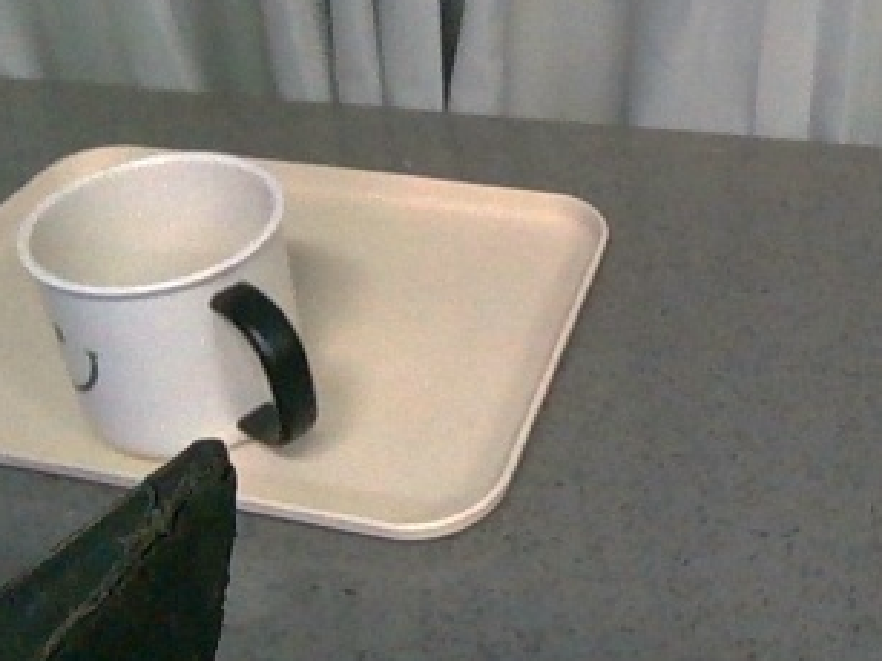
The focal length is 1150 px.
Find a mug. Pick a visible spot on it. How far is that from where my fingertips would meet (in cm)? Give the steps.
Where the fingertips would meet: pixel (705, 480), depth ≈ 10.0 cm
Mug: pixel (159, 375), depth ≈ 41.6 cm
Forward = object depth - fingertip depth = 41.6 - 10.0 = 31.6 cm
Right of the fingertips ≈ -17.4 cm
Down from the fingertips ≈ 3.3 cm
Total distance = sqrt(forward^2 + right^2 + down^2) = sqrt(31.6^2 + (-17.4)^2 + 3.3^2) = 36.2 cm
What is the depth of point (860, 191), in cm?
61.7
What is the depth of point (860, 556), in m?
0.402
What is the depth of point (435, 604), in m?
0.385
